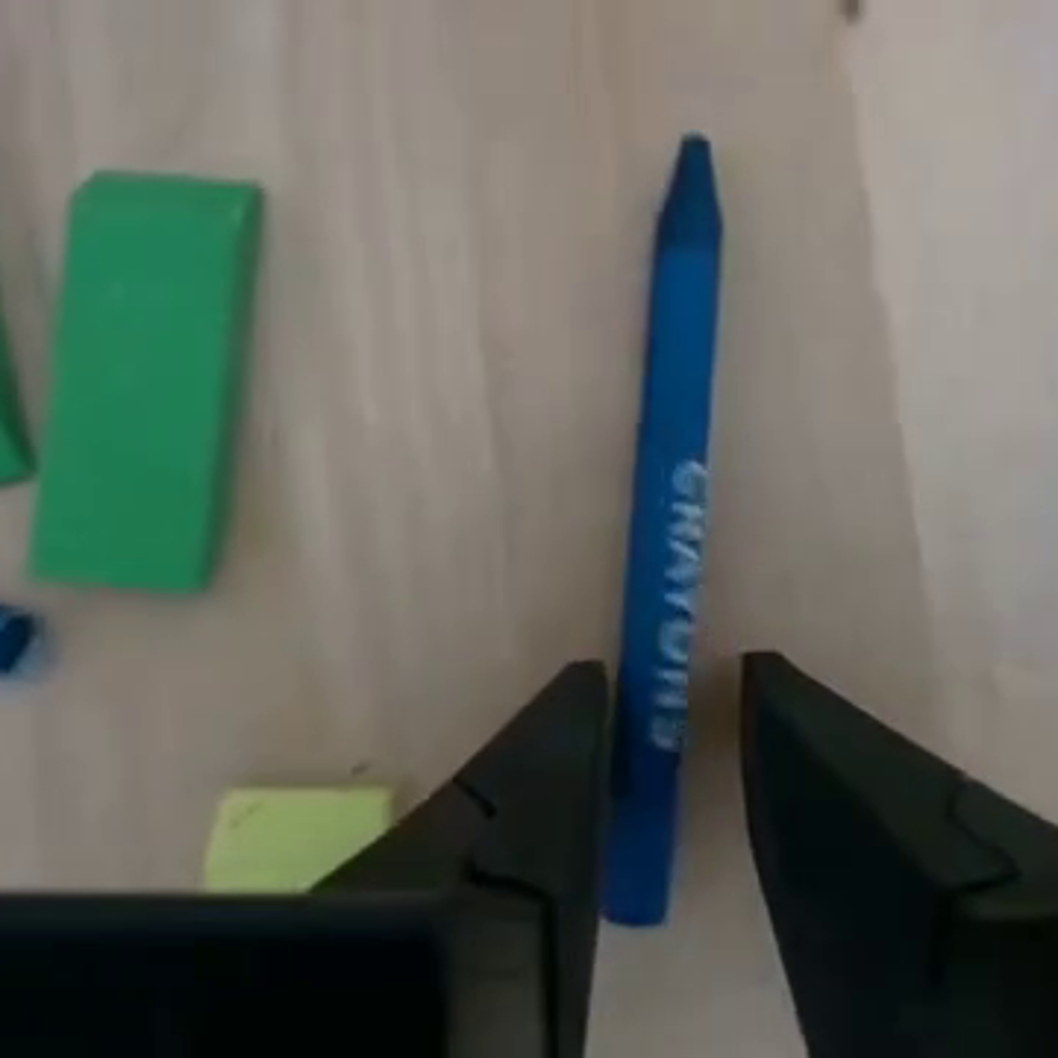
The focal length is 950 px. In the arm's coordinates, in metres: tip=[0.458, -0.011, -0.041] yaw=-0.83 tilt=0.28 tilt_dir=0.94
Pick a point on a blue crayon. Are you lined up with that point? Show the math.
Blue crayon: pixel (656, 530)
Where the gripper would land: (666, 696)
Error right in the image ≈ -0.002 m
Error up in the image ≈ 0.019 m
Image right, in the arm's axes = (cos(yaw), sin(yaw)) = (cos(-0.83), sin(-0.83)) = (0.675, -0.738)
Image up, in the arm's axes = (-sin(yaw), cos(yaw)) = (0.738, 0.675)
Move = error right · image right + error up · image up = -0.002 · (0.675, -0.738) + 0.019 · (0.738, 0.675) = (0.013, 0.014) m
Goal = tip + move = (0.458, -0.011) + (0.013, 0.014) = (0.471, 0.003) m
Length of the move = √(0.013² + 0.014²) = 0.019 m
Lined up (within 0.02 m)? 0.019 < 0.02, so yes
